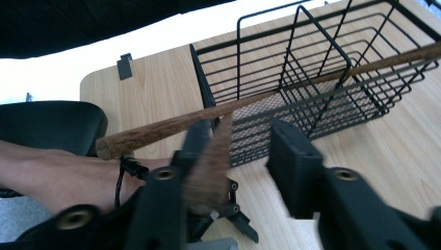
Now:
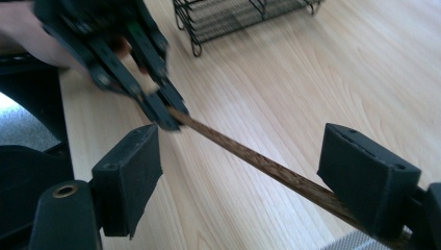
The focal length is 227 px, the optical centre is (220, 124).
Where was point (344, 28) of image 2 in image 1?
[404, 147]
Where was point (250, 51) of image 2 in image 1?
hidden
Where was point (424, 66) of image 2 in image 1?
out of view
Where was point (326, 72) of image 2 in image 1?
hidden
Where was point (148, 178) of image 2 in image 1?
on the gripper
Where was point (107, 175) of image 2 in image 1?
on the gripper
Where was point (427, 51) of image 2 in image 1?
out of view
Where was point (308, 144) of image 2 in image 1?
out of view
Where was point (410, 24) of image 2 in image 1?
out of view
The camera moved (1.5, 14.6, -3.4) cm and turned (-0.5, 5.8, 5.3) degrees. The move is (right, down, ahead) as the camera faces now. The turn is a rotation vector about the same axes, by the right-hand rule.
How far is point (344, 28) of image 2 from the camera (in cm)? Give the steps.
Match in image 1: (404, 147)
Lens distortion: small
Without the rotation = (404, 147) rotated by (0.5, -5.8, -5.3) degrees = (370, 129)
Parallax in y = 129 − 28 = 101 px
Pixels from centre = 129 − 124 = 5 px
Depth = (focal length × move down − pixels from centre × move ahead) ÷ parallax = (227 × 14.6 − 5 × (-3.4)) ÷ 101 = (3314.2 − (-17)) ÷ 101 = 3331.2 ÷ 101 = 33.0 cm
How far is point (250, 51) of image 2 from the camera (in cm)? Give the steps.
Match in image 1: hidden, so can't triangulate
Estimated depth ≈ 31.4 cm
